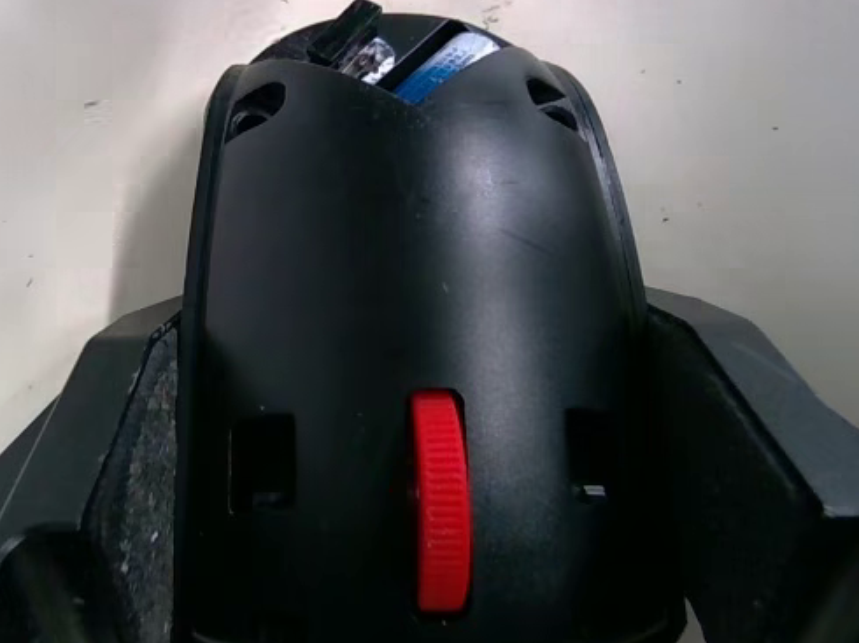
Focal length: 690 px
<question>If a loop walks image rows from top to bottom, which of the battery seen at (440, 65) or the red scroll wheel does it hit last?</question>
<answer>the red scroll wheel</answer>
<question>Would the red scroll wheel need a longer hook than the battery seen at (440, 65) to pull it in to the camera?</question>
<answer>no</answer>
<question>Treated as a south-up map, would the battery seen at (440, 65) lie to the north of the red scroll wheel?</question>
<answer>no</answer>
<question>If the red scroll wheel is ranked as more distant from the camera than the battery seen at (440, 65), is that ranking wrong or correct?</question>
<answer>wrong</answer>
